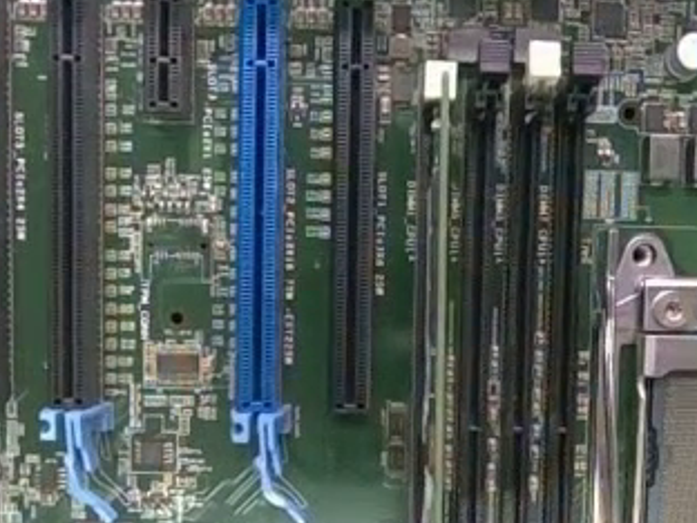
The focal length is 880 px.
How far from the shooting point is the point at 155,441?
0.673ft

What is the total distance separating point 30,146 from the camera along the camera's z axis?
208mm

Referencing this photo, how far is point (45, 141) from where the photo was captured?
0.21m

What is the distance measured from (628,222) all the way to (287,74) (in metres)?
0.09

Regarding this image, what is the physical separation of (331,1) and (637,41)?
0.232 feet

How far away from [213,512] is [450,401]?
61 millimetres

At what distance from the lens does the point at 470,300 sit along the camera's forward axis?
0.20 m

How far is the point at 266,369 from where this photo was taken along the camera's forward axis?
0.20 meters

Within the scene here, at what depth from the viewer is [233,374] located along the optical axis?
0.670ft

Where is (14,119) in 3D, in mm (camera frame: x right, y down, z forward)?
(-75, -31, 209)

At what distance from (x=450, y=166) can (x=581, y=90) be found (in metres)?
0.03

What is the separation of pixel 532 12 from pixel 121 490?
0.477ft

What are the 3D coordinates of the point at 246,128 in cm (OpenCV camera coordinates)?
(-2.2, -2.9, 20.0)

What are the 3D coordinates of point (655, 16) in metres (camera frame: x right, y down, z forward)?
(0.071, -0.056, 0.204)

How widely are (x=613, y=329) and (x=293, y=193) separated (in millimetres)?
80

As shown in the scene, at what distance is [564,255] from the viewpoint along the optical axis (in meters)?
0.20

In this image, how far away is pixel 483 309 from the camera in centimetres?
20.1

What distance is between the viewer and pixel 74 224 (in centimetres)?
20.3
